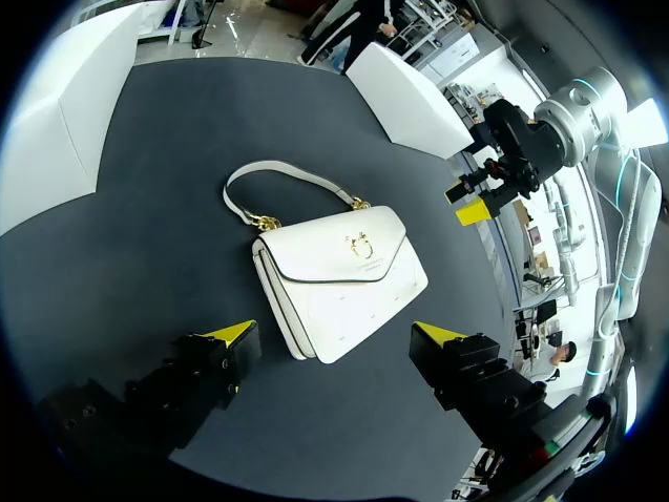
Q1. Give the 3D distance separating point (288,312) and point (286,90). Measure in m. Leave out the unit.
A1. 0.43

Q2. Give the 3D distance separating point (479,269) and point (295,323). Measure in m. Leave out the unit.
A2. 0.64

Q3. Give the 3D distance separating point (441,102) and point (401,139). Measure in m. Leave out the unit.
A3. 0.27

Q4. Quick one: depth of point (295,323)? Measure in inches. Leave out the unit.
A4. 8

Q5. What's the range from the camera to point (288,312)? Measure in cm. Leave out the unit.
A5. 20

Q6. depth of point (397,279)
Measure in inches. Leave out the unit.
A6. 11

